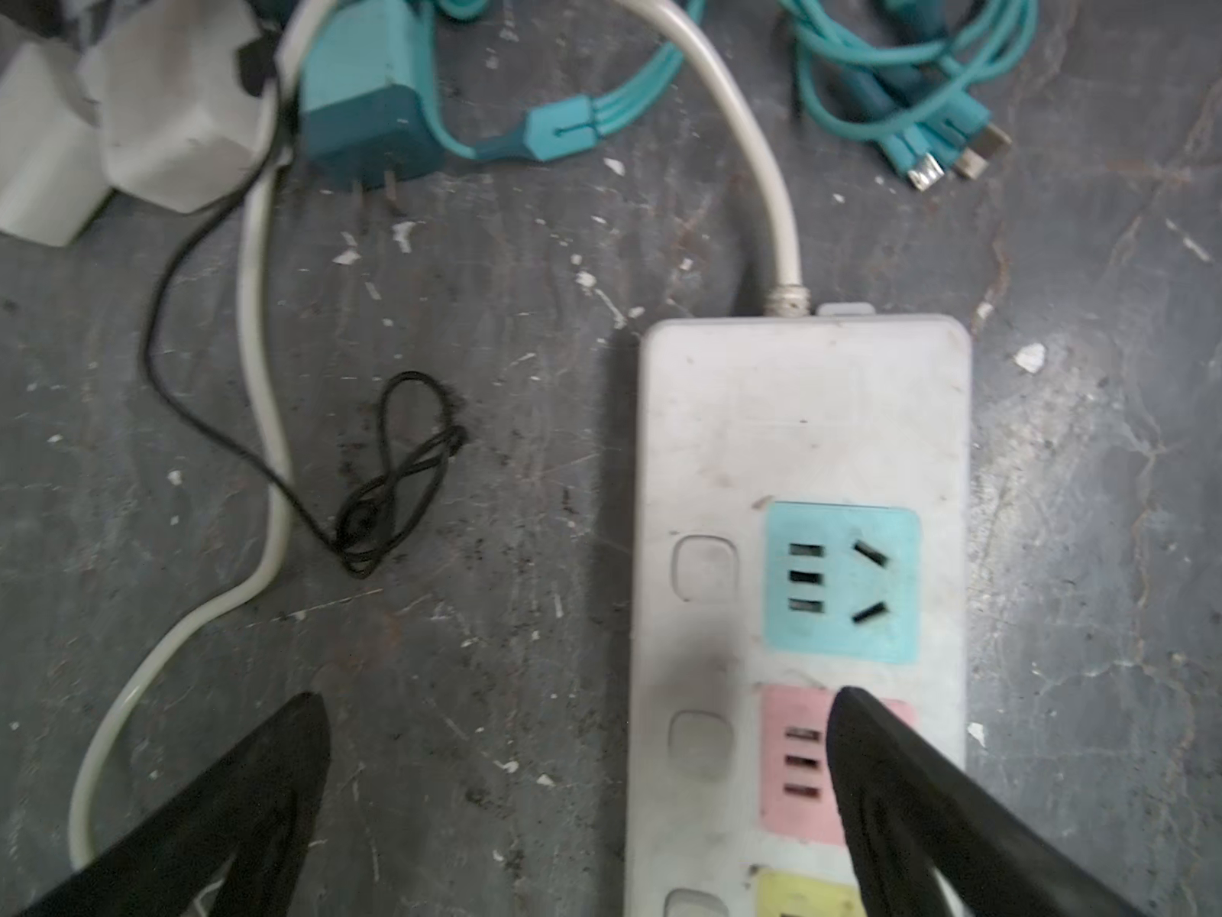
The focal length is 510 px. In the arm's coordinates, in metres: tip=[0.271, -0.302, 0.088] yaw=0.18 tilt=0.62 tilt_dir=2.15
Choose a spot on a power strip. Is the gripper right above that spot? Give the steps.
Power strip: at (798, 413)
Spot straight below the gripper: (620, 652)
Gap right in the picture ≈ 0.046 m
Gap up in the picture ≈ 0.058 m
Picture right, in the arm's axes = (cos(yaw), sin(yaw)) = (cos(0.18), sin(0.18)) = (0.984, 0.179)
Picture up, in the arm's axes = (-sin(yaw), cos(yaw)) = (-0.179, 0.984)
Move = gap right · picture right + gap up · picture up = 0.046 · (0.984, 0.179) + 0.058 · (-0.179, 0.984) = (0.035, 0.065) m
Target = tip + move = (0.271, -0.302) + (0.035, 0.065) = (0.306, -0.237) m
Distance to move = √(0.035² + 0.065²) = 0.074 m
Lined up (within 0.02 m)? 0.074 ≥ 0.02, so no
